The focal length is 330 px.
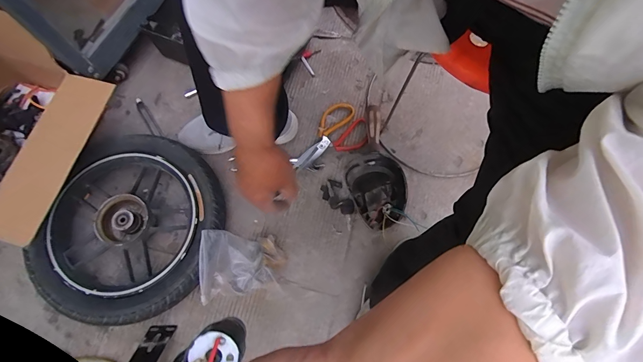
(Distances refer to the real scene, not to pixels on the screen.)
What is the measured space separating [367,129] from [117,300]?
23.33 inches

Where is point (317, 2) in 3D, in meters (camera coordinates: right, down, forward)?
(-0.003, -0.174, 0.318)

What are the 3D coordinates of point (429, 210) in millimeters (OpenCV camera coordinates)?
(231, 64, 698)

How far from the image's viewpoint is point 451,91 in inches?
31.29

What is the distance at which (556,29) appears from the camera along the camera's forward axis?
0.175m

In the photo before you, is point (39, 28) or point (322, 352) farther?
point (39, 28)

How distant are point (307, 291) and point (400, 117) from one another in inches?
17.42

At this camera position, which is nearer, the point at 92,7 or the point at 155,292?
the point at 155,292

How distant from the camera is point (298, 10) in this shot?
313 millimetres

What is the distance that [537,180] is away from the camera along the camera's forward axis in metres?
0.157

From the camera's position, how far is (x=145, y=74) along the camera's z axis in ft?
2.514

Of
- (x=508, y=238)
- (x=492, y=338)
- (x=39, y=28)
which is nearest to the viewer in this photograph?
(x=492, y=338)

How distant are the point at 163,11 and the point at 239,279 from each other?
0.602 meters

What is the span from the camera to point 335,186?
702 mm

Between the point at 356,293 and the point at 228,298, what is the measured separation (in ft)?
0.822

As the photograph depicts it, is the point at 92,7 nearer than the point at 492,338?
No

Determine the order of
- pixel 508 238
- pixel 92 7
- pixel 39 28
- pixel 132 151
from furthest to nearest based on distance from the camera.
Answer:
pixel 92 7, pixel 132 151, pixel 39 28, pixel 508 238

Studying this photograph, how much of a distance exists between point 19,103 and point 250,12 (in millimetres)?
738

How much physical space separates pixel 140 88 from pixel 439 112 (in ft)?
2.296

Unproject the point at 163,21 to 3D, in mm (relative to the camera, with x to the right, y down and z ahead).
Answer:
(-353, -357, 729)

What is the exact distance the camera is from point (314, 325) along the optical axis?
618 millimetres

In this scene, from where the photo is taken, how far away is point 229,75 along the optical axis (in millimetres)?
313

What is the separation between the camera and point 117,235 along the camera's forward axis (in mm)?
636
